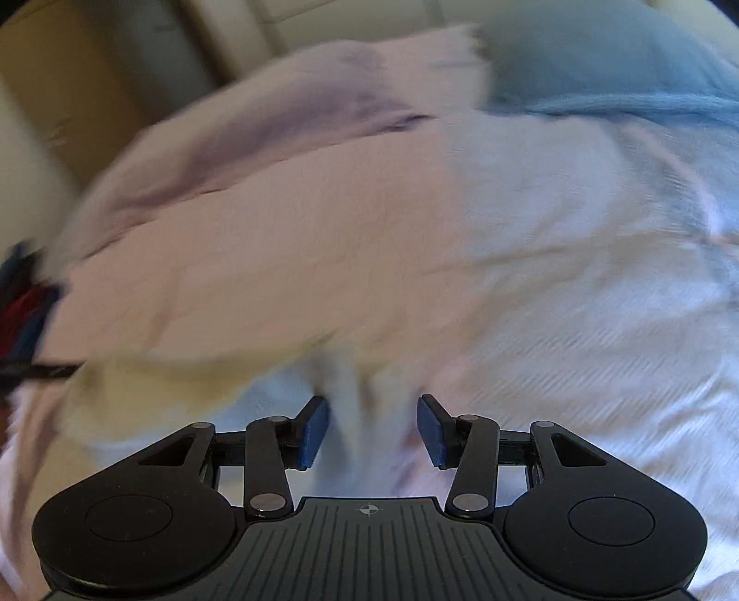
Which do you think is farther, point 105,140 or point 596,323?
point 105,140

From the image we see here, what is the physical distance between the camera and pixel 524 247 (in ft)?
0.664

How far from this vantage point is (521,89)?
0.305 meters

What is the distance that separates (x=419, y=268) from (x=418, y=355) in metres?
0.067

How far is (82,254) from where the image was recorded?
534mm

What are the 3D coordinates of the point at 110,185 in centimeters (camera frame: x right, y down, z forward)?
(-49.6, -26.9, 51.2)

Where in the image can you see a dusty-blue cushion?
(600, 60)

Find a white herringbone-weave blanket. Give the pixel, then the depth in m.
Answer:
(600, 323), 0.152 m

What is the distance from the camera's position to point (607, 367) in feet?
0.453

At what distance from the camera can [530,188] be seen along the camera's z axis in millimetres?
232

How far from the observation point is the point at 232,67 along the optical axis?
4.647ft

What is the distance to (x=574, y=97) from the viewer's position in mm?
274

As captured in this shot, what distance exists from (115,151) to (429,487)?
214.6cm

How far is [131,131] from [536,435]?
2.269 m

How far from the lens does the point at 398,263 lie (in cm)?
23.1

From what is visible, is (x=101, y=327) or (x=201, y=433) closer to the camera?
(x=201, y=433)

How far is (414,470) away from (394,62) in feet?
2.007

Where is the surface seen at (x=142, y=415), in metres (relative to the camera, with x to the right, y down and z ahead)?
(-0.141, 0.063, 0.185)

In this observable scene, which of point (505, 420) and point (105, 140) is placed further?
point (105, 140)
